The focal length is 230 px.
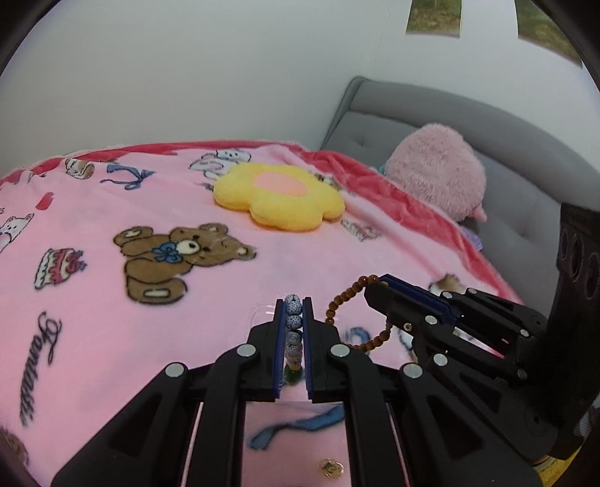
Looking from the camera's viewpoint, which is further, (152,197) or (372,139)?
(372,139)

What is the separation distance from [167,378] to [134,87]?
1.220 m

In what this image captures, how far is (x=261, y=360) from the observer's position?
78mm

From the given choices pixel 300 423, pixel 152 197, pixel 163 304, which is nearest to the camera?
pixel 300 423

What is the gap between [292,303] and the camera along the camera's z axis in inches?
4.69

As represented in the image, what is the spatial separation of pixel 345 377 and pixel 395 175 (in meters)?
0.849

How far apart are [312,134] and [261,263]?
1.205 metres

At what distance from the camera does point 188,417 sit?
5.7 centimetres

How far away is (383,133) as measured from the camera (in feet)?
3.252

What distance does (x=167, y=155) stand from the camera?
661mm

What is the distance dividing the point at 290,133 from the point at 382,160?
57.4cm

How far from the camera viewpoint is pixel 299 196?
0.494m

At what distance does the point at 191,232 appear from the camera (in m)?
0.380

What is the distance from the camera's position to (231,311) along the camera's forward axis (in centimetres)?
27.4

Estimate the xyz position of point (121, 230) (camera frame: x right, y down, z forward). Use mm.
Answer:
(-315, -37, 324)

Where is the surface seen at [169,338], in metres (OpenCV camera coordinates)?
(-0.141, 0.096, 0.214)

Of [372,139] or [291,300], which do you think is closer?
[291,300]

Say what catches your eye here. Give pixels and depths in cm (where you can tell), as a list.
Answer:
- fluffy pink pillow (435, 172): 65.7 cm
- brown bead bracelet (360, 322)
- pink blanket (112, 337): 18.2 cm
- yellow flower cushion (279, 199): 46.0 cm
- grey headboard (412, 112): 86.5 cm
- speckled grey bead bracelet (293, 330)
